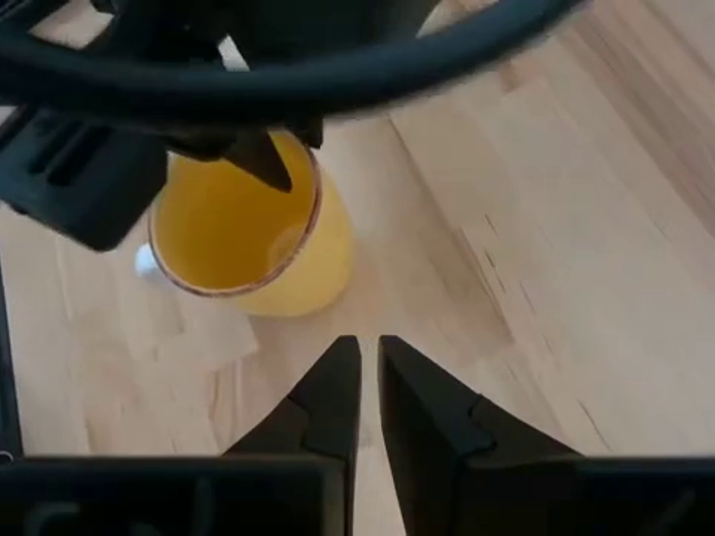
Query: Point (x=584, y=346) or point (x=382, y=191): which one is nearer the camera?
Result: Point (x=584, y=346).
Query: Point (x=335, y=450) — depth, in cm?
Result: ~6.0 centimetres.
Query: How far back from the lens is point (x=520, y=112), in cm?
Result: ~30.3 centimetres.
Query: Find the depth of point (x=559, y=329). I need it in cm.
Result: ~26.2 centimetres.
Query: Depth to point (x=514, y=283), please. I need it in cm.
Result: ~27.5 centimetres.
